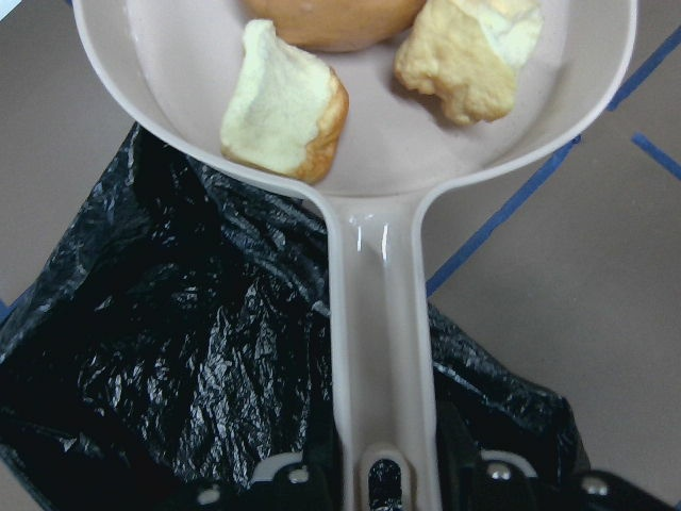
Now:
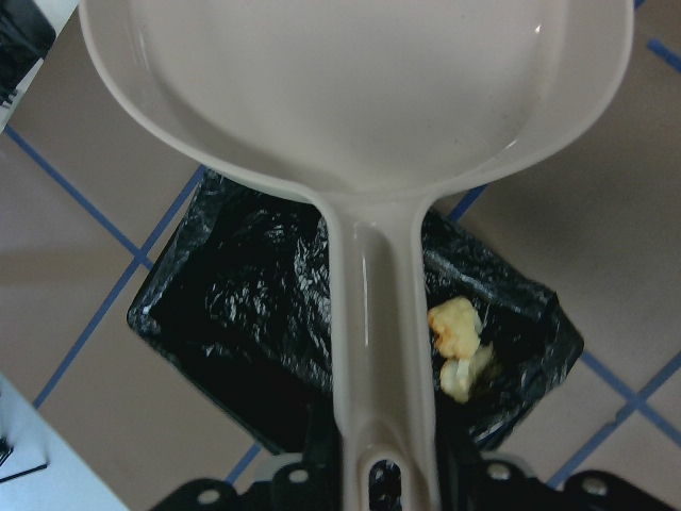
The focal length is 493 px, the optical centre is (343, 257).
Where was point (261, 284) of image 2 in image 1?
[160, 363]
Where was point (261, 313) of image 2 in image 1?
[154, 401]
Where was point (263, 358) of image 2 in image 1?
[147, 464]
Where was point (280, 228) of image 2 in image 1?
[193, 291]
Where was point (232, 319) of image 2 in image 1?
[114, 406]
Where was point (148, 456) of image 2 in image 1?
out of view
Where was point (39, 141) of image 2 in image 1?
out of view
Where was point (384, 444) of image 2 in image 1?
moved
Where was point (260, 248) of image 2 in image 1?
[163, 312]
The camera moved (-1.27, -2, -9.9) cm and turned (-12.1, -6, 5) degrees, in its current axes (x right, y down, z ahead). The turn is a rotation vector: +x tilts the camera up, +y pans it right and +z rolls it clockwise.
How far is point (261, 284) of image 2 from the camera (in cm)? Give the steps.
Same point in image 1: (160, 363)
Lens distortion: small
Corrected for the turn = (160, 363) rotated by (12.1, 6, -5) degrees = (225, 268)
Disparity in x = 225 - 261 = -36 px
Pixels from centre = 225 - 343 = -118 px
Depth = (focal length · move right - pixels from centre · move ahead) / disparity = (493 · (-1.27) - (-118) · (-9.9)) / (-36) = (-626.11 - 1168.2) / (-36) = -1794.31 / (-36) = 49.8 cm
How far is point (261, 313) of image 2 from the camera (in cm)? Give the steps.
Same point in image 1: (154, 401)
Lens distortion: small
Corrected for the turn = (154, 401) rotated by (12.1, 6, -5) degrees = (225, 303)
Disparity in x = 225 - 261 = -36 px
Pixels from centre = 225 - 343 = -118 px
Depth = (focal length · move right - pixels from centre · move ahead) / disparity = (493 · (-1.27) - (-118) · (-9.9)) / (-36) = (-626.11 - 1168.2) / (-36) = -1794.31 / (-36) = 49.8 cm
